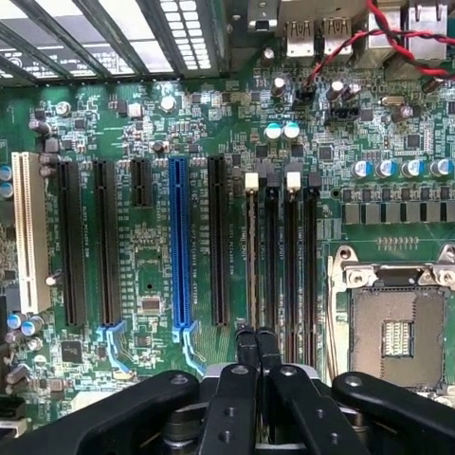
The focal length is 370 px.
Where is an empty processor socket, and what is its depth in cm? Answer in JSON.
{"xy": [401, 334], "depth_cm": 20.1}
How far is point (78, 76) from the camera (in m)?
0.195
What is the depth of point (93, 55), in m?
0.171
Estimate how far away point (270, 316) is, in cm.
20.3
